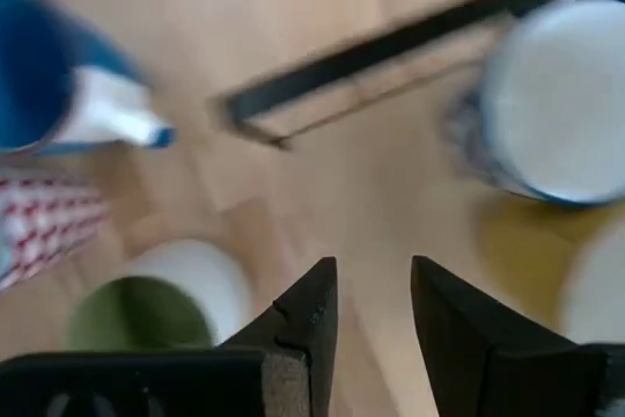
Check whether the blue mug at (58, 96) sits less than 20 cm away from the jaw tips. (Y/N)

N

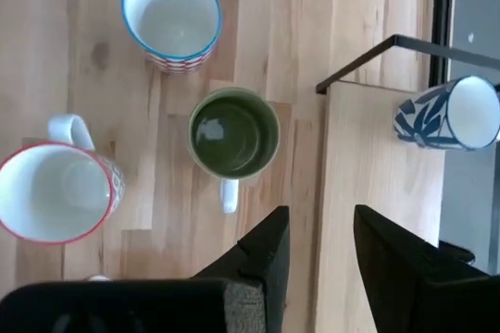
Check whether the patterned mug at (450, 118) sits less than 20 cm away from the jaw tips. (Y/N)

N

